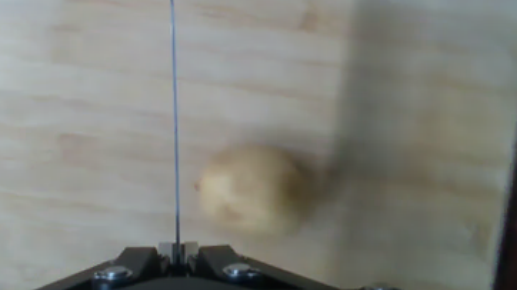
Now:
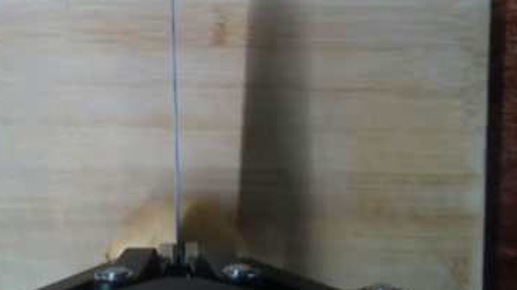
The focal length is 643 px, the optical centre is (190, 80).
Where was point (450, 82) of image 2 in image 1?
[497, 83]
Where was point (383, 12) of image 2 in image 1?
[448, 18]
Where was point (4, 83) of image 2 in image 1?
[127, 39]
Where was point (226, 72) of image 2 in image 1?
[309, 52]
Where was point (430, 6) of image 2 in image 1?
[488, 18]
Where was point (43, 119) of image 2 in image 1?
[154, 72]
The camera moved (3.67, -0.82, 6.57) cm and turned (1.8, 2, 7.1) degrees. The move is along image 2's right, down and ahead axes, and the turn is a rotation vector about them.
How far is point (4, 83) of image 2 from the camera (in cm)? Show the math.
Match in image 1: (127, 39)
Lens distortion: small
Corrected for the turn = (127, 39) rotated by (-1.8, -2, -7.1) degrees = (101, 69)
Parallax in x = 101 - 4 = 97 px
Pixels from centre = 101 - 190 = -89 px
Depth = (focal length × move right - pixels from centre × move ahead) / parallax = (643 × 3.67 - (-89) × 6.57) / 97 = (2359.81 - (-584.73)) / 97 = 2944.54 / 97 = 30.4 cm
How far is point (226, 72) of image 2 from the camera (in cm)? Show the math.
Match in image 1: (309, 52)
Lens distortion: small
Corrected for the turn = (309, 52) rotated by (-1.8, -2, -7.1) degrees = (283, 59)
Parallax in x = 283 - 226 = 57 px
Pixels from centre = 283 - 190 = 93 px
Depth = (focal length × move right - pixels from centre × move ahead) / parallax = (643 × 3.67 - 93 × 6.57) / 57 = (2359.81 - 611.01) / 57 = 1748.8 / 57 = 30.7 cm
